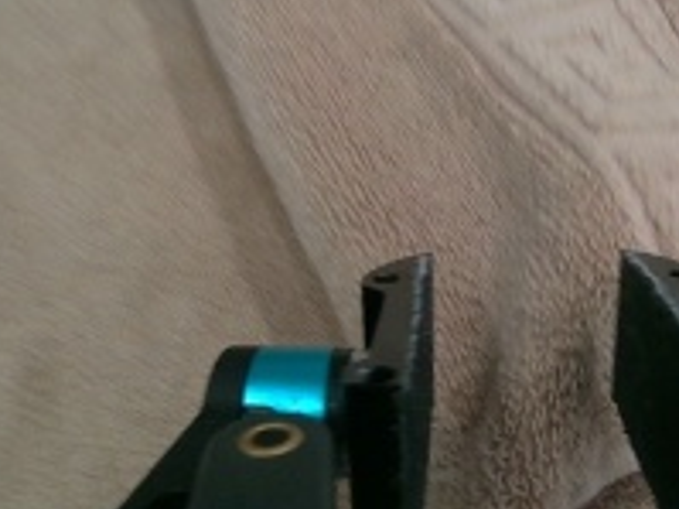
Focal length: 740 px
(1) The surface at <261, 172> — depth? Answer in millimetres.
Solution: 188
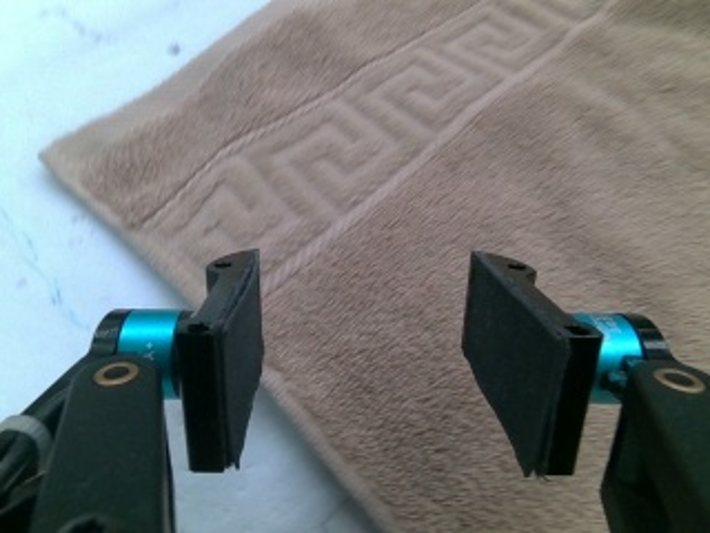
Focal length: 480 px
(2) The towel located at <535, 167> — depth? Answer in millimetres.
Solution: 171
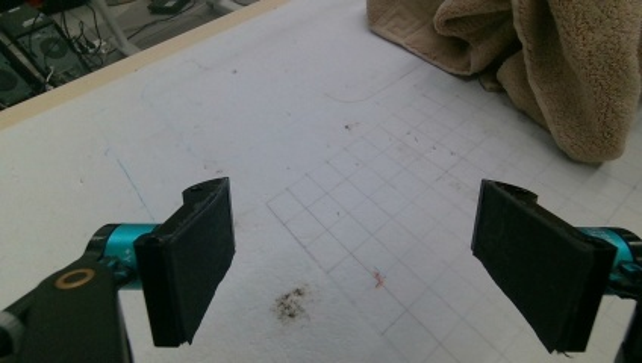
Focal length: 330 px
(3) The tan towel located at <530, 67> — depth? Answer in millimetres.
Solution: 232
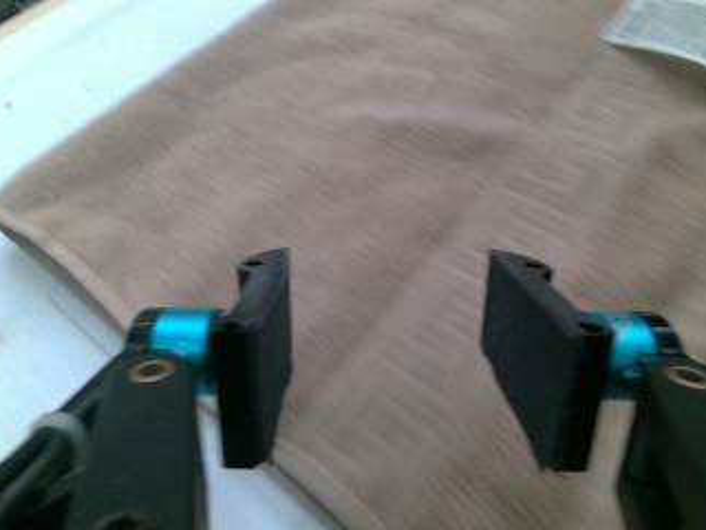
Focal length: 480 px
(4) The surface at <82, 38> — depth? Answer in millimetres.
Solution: 362
